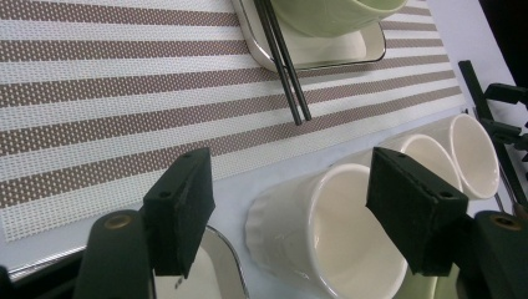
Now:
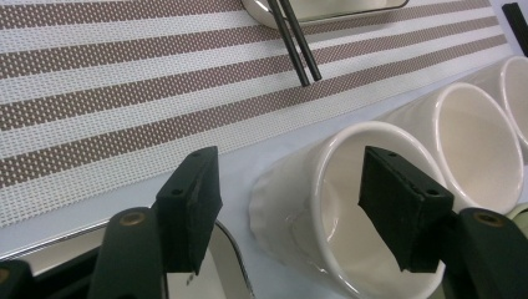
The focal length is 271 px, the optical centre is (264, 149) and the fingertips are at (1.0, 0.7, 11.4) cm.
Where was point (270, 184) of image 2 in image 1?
[267, 206]
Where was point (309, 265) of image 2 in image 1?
[296, 274]
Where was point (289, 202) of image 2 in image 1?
[284, 221]
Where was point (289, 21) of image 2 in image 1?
[287, 69]
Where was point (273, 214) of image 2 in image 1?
[268, 232]
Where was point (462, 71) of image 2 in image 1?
[425, 116]
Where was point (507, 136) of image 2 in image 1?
[453, 178]
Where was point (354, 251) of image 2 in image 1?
[337, 263]
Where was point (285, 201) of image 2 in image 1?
[282, 221]
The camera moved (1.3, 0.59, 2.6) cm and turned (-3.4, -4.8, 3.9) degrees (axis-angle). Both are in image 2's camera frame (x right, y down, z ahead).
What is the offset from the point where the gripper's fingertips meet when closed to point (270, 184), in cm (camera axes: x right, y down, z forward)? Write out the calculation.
Same point in image 1: (267, 206)
Lens distortion: small
With the camera's turn undone = (267, 206) rotated by (3.4, 4.8, -3.9) degrees = (293, 189)
Shift in x = 293 − 270 = 23 px
Pixels from centre = 293 − 264 = 29 px
Depth = (focal length × move right − pixels from centre × move ahead) / shift = (271 × 1.3 − 29 × 2.6) / 23 = (352.3 − 75.4) / 23 = 276.9 / 23 = 12.0 cm
Right of the camera = (x − centre x) × depth / focal length = (270 − 264) × 12.0 / 271 = 0.3 cm
Down from the camera = (y − centre y) × depth / focal length = (184 − 149) × 12.0 / 271 = 1.5 cm
From the fingertips = (right, down, depth) − fingertips = (0.3, 1.5, 12.0) − (1.0, 0.7, 11.4) = (-0.7, 0.8, 0.6) cm
Between the fingers? yes
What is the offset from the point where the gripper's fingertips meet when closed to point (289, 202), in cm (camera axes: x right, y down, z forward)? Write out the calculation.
Same point in image 1: (284, 221)
Lens distortion: small
With the camera's turn undone = (284, 221) rotated by (3.4, 4.8, -3.9) degrees = (311, 202)
Shift in x = 311 − 289 = 22 px
Pixels from centre = 311 − 264 = 47 px
Depth = (focal length × move right − pixels from centre × move ahead) / shift = (271 × 1.3 − 47 × 2.6) / 22 = (352.3 − 122.2) / 22 = 230.1 / 22 = 10.5 cm
Right of the camera = (x − centre x) × depth / focal length = (289 − 264) × 10.5 / 271 = 1.0 cm
Down from the camera = (y − centre y) × depth / focal length = (202 − 149) × 10.5 / 271 = 2.1 cm
From the fingertips = (right, down, depth) − fingertips = (1.0, 2.1, 10.5) − (1.0, 0.7, 11.4) = (0.0, 1.4, -0.9) cm
Between the fingers? yes
